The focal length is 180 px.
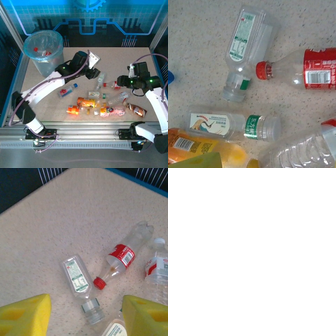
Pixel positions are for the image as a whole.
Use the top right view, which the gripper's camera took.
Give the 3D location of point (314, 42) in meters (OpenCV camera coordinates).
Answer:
(0.108, -0.071, 0.306)

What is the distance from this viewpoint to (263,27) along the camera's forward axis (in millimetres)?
292

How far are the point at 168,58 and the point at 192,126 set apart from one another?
0.670 ft

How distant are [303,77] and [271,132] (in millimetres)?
97

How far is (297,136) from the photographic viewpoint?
0.860 feet

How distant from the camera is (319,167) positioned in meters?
0.230

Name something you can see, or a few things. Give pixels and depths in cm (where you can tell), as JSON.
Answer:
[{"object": "orange bottle", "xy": [191, 147], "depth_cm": 31.9}, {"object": "ribbed clear bottle", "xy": [311, 152]}, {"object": "green-banded bottle", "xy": [230, 124], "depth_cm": 29.1}]

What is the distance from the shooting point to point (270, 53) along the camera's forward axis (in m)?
0.339

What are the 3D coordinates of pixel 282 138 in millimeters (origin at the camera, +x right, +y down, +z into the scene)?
(53, 93, 307)

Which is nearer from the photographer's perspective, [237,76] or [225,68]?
[237,76]

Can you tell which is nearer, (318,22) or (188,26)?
(318,22)

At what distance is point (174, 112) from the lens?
421 mm

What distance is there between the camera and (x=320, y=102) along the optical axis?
0.288m

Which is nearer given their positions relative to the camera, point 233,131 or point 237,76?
point 233,131

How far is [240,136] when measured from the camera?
11.77 inches

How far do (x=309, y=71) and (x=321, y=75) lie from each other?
0.017 metres

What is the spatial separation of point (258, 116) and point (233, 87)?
6.7 cm

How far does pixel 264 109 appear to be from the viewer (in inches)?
12.98
